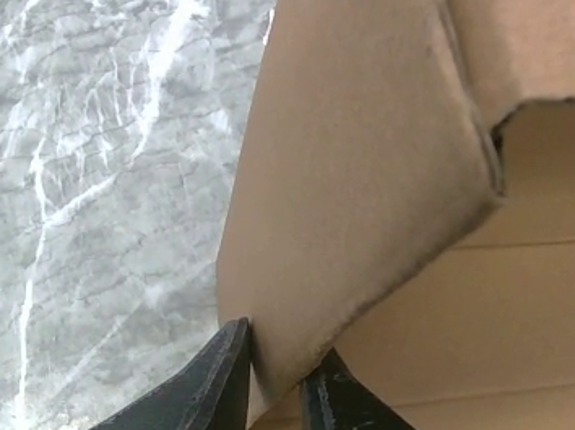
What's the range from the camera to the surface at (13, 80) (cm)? I'd say 24.4 cm.
